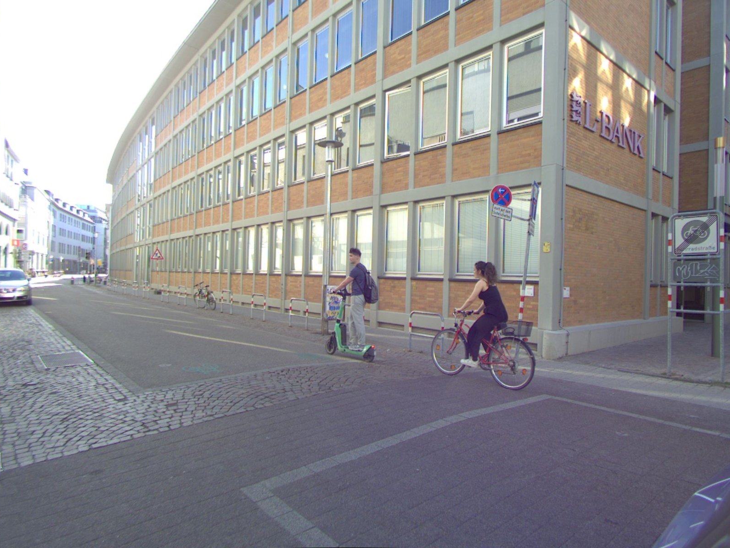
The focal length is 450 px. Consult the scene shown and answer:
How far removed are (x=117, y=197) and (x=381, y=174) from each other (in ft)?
159

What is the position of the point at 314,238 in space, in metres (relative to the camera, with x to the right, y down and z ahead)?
(-1.79, -1.18, 15.72)

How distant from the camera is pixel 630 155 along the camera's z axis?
1188 centimetres

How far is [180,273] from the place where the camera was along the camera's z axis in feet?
87.5

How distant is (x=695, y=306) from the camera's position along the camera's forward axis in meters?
23.2

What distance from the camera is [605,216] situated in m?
10.8

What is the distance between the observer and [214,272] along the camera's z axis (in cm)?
2241

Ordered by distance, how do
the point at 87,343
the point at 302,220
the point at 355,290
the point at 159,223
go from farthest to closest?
the point at 159,223 > the point at 302,220 > the point at 87,343 > the point at 355,290

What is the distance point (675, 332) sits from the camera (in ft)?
44.2

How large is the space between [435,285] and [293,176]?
7879mm

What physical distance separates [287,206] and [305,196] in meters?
1.17

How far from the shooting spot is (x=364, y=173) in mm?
13608

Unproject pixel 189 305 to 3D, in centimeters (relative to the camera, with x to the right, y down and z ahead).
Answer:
(-764, 130, 1932)

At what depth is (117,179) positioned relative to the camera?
168 feet

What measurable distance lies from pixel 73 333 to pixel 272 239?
8820 millimetres

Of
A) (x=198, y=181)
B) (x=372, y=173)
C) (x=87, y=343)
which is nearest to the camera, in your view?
(x=87, y=343)

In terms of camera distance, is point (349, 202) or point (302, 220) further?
point (302, 220)

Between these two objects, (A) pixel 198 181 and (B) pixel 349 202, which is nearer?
(B) pixel 349 202

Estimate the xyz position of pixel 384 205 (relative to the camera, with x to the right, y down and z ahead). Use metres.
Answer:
(0.54, -1.91, 13.07)

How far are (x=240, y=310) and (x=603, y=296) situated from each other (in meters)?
12.1

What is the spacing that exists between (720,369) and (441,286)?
5.51 meters

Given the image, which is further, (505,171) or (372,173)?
(372,173)

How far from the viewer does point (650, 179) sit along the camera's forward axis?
41.9ft
